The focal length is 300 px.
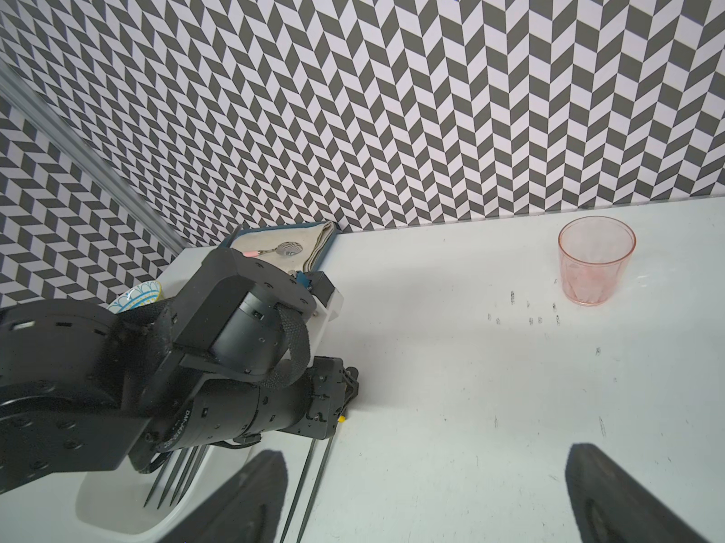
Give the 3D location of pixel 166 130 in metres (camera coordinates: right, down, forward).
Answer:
(-0.358, -0.244, 0.630)

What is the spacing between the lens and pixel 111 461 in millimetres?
178

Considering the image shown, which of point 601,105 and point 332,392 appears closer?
point 332,392

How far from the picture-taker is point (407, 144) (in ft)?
1.60

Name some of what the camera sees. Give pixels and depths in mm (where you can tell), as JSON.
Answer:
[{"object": "chevron wall", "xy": [419, 94], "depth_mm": 435}, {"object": "pink cup", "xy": [596, 259]}]

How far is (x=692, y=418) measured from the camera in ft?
0.76

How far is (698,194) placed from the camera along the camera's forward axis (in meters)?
0.38

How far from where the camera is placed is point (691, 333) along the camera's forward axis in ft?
0.90

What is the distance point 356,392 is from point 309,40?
44.2 centimetres

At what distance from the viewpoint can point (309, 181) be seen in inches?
23.81

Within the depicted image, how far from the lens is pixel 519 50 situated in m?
0.36

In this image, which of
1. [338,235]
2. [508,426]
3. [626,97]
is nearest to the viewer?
[508,426]

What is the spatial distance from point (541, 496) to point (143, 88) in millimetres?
780

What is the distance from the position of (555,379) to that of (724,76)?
382 millimetres

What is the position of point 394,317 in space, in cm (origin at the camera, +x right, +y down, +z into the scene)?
(5.1, 6.3, 43.3)

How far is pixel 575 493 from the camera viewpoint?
0.07 metres

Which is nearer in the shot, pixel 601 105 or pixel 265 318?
pixel 265 318

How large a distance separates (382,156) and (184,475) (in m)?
0.49
